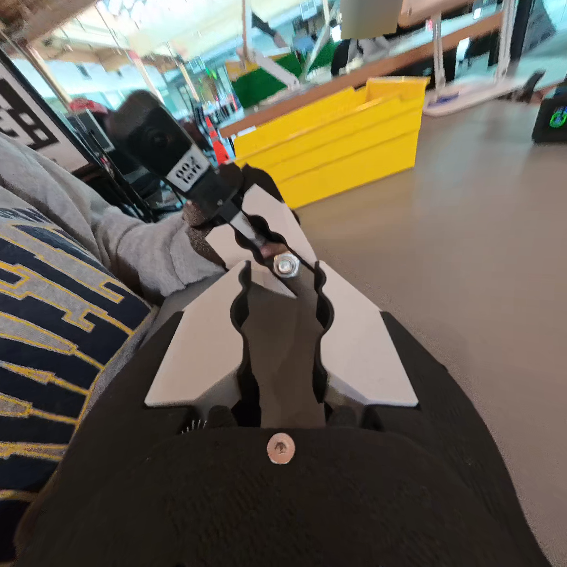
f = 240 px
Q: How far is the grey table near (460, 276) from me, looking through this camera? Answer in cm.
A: 19.5
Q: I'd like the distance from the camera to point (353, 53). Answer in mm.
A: 702
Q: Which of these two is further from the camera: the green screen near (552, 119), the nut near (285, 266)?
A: green screen
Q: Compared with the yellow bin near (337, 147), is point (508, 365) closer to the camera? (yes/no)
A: yes
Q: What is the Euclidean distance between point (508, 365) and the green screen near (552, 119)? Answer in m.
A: 0.317
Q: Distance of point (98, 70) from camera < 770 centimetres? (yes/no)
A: yes
